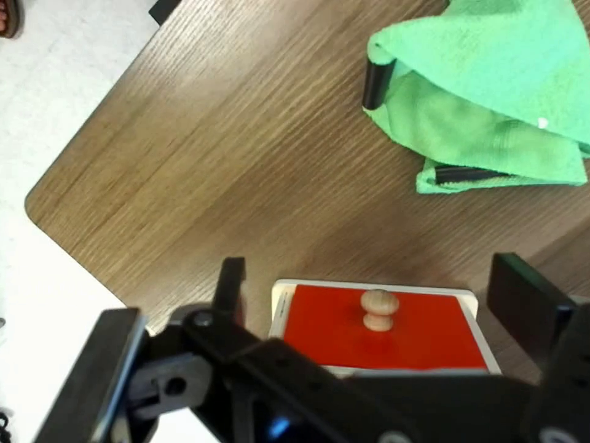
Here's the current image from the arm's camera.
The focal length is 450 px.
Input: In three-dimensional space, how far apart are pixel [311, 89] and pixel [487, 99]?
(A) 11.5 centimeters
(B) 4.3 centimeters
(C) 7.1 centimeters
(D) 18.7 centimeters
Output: A
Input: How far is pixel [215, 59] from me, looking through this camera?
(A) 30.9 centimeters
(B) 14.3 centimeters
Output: A
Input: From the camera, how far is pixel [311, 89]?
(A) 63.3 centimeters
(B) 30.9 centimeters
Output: B
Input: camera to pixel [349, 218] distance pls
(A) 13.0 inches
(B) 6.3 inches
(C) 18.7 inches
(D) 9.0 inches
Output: A
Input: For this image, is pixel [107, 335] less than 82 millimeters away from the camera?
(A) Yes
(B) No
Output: B
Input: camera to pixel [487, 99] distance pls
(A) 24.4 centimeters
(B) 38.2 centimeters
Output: A
